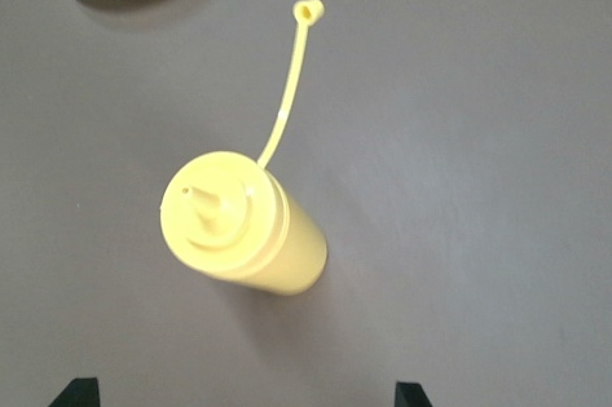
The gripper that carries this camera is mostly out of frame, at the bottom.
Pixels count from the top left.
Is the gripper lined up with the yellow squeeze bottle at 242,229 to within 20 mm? no
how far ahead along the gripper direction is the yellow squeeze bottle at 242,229 77 mm
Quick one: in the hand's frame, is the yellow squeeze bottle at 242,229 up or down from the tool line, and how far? 42 mm up
